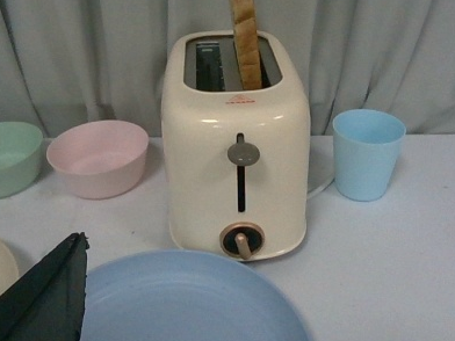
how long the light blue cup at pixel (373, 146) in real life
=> The longest visible dimension of the light blue cup at pixel (373, 146) is 10.1 centimetres.
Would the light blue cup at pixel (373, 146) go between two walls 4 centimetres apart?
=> No
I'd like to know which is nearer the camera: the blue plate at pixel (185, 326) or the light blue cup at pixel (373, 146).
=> Checking the blue plate at pixel (185, 326) against the light blue cup at pixel (373, 146), the one with less depth is the blue plate.
